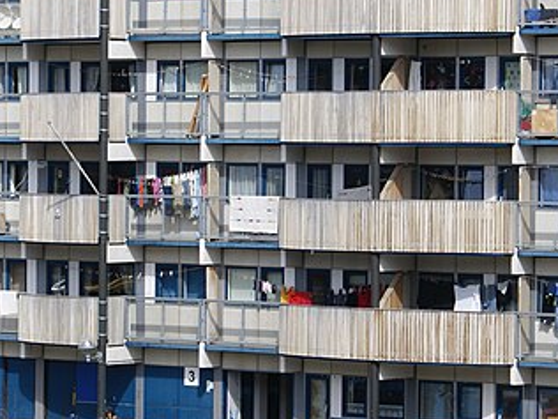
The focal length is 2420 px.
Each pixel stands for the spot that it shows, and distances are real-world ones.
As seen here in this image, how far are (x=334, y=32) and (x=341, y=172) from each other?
410cm

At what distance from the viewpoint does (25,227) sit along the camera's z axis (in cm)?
6883

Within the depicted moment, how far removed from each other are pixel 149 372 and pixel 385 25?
12.4 metres

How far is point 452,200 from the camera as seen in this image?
209 feet

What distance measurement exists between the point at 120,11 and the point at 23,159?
5.82 meters

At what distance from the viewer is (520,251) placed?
63.0 metres

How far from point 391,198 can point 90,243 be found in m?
8.94

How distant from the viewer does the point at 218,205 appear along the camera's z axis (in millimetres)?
67299

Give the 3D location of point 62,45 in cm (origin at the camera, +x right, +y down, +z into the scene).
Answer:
(-623, -473, 6944)

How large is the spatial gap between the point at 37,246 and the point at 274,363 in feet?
27.0

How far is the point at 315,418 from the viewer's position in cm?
6659

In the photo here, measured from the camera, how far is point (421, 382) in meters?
64.7

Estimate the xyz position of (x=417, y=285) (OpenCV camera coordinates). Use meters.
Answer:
(3.72, 2.04, 65.01)

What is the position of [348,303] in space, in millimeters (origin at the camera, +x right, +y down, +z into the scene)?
(1891, 2541, 65689)

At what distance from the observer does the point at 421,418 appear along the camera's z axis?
213ft

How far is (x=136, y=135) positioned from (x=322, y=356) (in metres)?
8.85

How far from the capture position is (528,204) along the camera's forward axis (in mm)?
63156

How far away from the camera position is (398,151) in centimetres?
6456
